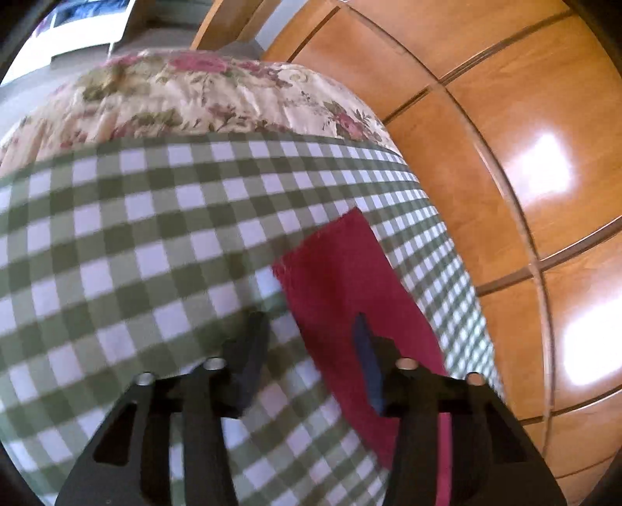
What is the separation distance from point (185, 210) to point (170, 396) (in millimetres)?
92

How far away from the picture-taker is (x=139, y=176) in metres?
0.101

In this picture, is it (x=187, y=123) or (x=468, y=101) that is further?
(x=468, y=101)

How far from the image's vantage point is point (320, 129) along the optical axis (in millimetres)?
223

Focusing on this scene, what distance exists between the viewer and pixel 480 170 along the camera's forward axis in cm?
31.7

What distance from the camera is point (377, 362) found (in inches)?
3.03

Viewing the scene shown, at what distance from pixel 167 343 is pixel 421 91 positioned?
51.2 cm

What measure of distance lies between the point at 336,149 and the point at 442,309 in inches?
8.52

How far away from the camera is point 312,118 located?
0.734 ft

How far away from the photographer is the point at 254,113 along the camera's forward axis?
17.4 centimetres

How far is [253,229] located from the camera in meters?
0.136

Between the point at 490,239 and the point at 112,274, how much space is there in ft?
1.589

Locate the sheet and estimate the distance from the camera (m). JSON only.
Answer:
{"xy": [136, 234], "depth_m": 0.093}

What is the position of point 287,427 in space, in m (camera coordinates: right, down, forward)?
(-0.012, 0.087, 0.103)

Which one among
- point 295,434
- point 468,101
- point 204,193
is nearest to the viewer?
point 295,434

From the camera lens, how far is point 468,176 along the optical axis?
1.103ft

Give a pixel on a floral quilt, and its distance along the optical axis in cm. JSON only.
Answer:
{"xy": [194, 97], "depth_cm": 14.5}

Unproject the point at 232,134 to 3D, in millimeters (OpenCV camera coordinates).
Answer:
(-57, -92, 152)

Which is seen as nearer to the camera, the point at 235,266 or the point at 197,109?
the point at 235,266
